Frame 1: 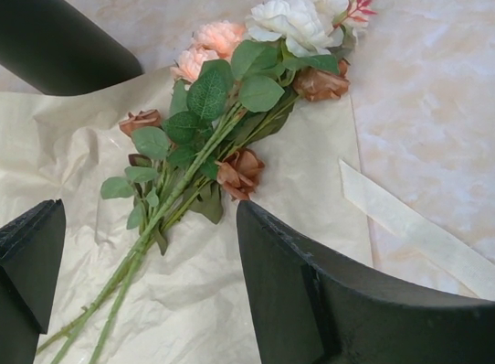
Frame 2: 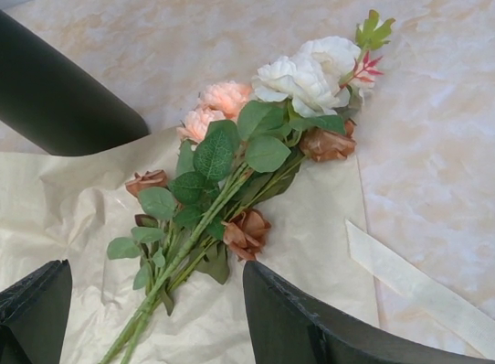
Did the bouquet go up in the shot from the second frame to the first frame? yes
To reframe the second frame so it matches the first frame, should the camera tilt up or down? down
